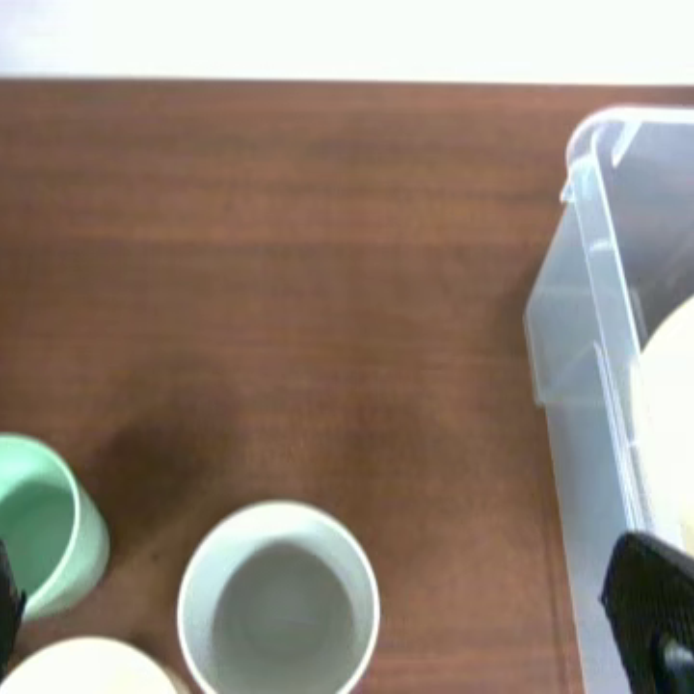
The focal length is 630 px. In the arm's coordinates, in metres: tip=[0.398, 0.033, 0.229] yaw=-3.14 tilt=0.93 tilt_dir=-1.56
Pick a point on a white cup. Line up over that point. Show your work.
White cup: at (280, 596)
Going straight down, the gripper lands at: (316, 635)
Offset right in the image ≈ -0.018 m
Offset up in the image ≈ 0.018 m
Image right, in the arm's axes = (cos(yaw), sin(yaw)) = (cos(-3.14), sin(-3.14)) = (-1.000, -0.002)
Image up, in the arm's axes = (-sin(yaw), cos(yaw)) = (0.002, -1.000)
Move = offset right × image right + offset up × image up = -0.018 × (-1.000, -0.002) + 0.018 × (0.002, -1.000) = (0.018, -0.018) m
New position = tip + move = (0.398, 0.033) + (0.018, -0.018) = (0.416, 0.015) m
Distance to move = √(0.018² + (-0.018)²) = 0.025 m
Lined up before the move (within 0.02 m)? 0.025 ≥ 0.02, so no
